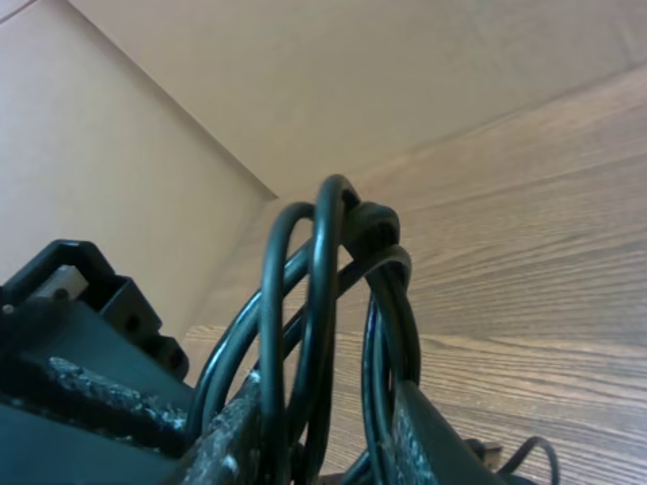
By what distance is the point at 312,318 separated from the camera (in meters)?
0.091

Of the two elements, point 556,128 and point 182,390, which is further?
point 556,128

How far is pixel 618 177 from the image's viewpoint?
436mm

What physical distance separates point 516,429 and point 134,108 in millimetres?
983

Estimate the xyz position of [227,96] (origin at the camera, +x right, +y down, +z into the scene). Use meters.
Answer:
(-0.199, -0.304, 0.916)

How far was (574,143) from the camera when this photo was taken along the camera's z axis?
20.07 inches

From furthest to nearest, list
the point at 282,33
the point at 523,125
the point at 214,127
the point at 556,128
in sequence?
the point at 214,127, the point at 282,33, the point at 523,125, the point at 556,128

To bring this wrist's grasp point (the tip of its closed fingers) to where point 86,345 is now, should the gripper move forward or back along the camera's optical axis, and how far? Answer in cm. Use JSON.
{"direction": "forward", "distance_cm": 2.0}

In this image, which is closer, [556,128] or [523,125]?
[556,128]

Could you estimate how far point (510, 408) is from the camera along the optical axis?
370mm

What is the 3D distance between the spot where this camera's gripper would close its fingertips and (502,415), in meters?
0.336

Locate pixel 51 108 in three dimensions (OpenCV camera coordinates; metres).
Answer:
(-0.544, -0.270, 0.898)

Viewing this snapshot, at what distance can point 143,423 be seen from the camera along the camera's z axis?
106 mm

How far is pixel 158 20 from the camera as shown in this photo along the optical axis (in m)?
0.835

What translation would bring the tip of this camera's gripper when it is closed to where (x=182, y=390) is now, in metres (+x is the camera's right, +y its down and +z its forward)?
(-0.039, 0.002, 0.015)

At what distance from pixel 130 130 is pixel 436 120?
676 millimetres

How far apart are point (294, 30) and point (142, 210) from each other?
1.735 feet

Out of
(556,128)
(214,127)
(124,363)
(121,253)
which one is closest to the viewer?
(124,363)

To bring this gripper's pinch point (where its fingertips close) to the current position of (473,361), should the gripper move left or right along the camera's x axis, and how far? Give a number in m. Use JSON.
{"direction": "right", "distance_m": 0.145}

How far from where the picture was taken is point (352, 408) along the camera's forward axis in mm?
500

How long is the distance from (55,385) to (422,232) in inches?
21.65

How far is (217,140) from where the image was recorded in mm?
1067

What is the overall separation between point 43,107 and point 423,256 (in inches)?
31.86

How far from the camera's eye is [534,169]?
53.3 centimetres

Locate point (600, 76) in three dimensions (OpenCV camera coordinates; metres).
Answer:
(0.358, -0.215, 0.542)

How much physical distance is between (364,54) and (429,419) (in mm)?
692

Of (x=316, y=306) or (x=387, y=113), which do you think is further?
(x=387, y=113)
